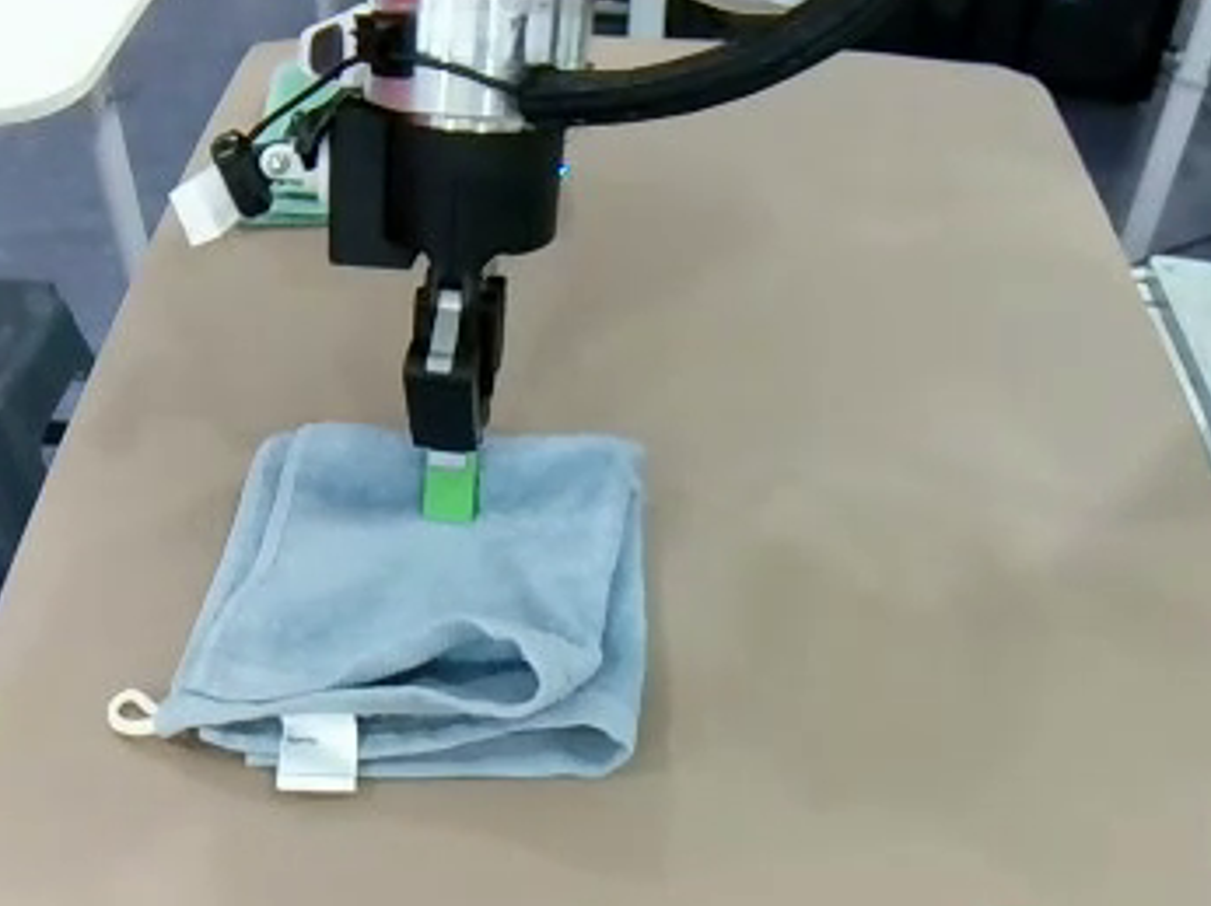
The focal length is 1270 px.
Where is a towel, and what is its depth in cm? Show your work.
Pixel: (477, 645)
Edge pixels: (211, 592), (641, 614)
Span in pixels = √((641 − 211)² + (614 − 592)²) = 431 px
True span ≈ 19.1 cm
Distance from the camera = focal length × true span / span in pixels = 1270 × 19.1 / 431 = 56.3 cm
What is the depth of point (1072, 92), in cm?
257.7
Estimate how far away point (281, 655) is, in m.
0.529
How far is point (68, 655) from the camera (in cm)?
52.8
